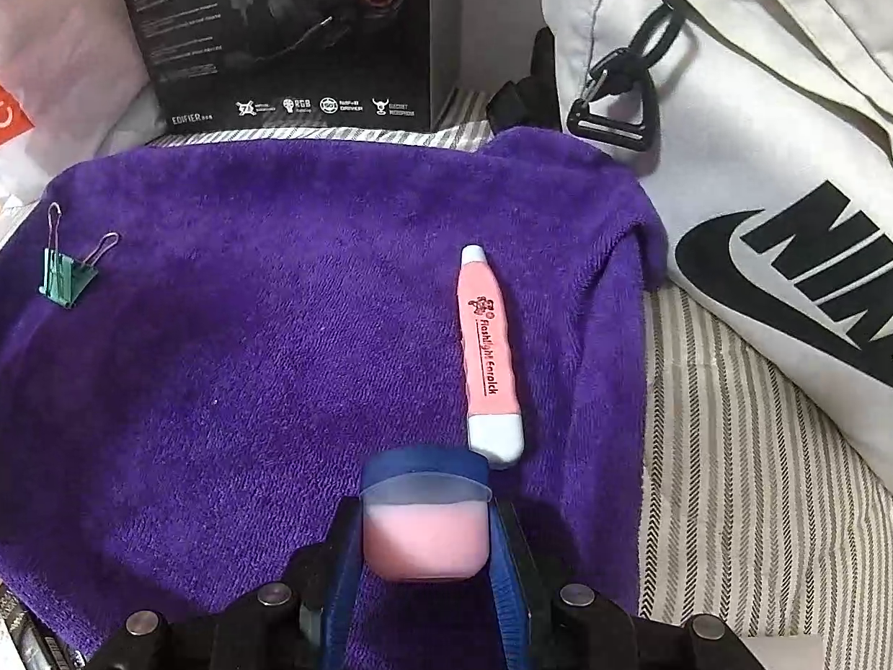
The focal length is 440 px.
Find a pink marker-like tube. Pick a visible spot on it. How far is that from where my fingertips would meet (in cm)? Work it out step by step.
Where the fingertips would meet: at (429, 520), depth ≈ 12.9 cm
Pink marker-like tube: at (494, 412), depth ≈ 13.1 cm
Ahead = object depth − fingertip depth = 13.1 − 12.9 = 0.2 cm
Right of the fingertips ≈ 1.9 cm
Down from the fingertips ≈ -3.2 cm
Distance = √(ahead² + right² + down²) = √(0.2² + 1.9² + (-3.2)²) = 3.7 cm
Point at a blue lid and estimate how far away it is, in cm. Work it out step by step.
Location: (426, 459)
Edges: (362, 469), (488, 464)
Size in pixels = √((488 − 362)² + (469 − 464)²) = 126 px
Actual size ≈ 3.4 cm
Distance = focal length × actual size / size in pixels = 440 × 3.4 / 126 = 11.9 cm
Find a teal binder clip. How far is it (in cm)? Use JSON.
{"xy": [65, 276], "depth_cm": 16.8}
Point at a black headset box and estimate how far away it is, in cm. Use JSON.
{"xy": [262, 32], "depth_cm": 18.4}
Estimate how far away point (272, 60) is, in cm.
20.2
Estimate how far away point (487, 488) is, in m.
0.115
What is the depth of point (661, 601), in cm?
11.7
